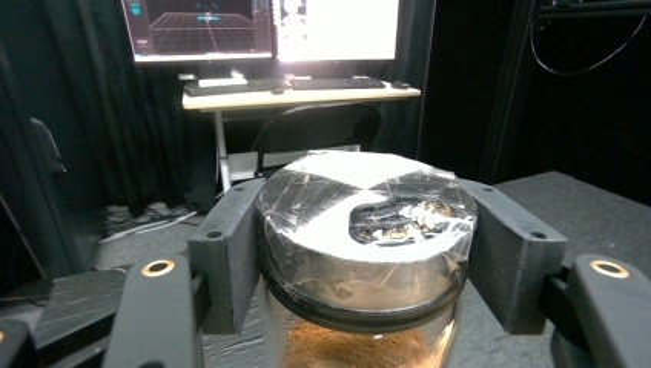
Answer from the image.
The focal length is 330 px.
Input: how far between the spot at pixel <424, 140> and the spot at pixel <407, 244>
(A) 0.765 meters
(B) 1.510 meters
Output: B
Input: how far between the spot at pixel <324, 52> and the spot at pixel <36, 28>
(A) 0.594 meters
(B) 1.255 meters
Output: B
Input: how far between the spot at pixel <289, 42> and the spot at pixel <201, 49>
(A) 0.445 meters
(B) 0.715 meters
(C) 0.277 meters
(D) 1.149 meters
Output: A
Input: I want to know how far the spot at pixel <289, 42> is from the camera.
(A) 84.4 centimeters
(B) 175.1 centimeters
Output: B
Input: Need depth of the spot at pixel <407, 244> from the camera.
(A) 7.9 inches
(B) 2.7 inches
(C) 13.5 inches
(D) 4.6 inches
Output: B
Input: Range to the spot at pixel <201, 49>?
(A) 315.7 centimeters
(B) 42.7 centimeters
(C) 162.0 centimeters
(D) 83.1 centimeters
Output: C
